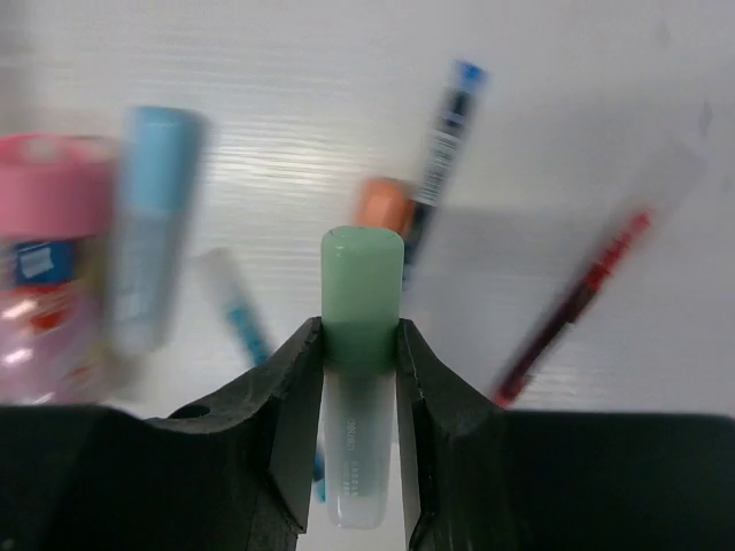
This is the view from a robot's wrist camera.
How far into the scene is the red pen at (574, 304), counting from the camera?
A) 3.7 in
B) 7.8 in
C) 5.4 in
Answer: B
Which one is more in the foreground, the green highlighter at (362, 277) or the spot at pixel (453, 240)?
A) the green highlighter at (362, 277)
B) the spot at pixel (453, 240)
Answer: A
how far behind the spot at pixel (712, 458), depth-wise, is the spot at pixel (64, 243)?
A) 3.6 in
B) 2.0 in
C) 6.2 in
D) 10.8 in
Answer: C
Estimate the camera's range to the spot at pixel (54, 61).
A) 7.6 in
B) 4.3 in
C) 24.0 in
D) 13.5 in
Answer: A
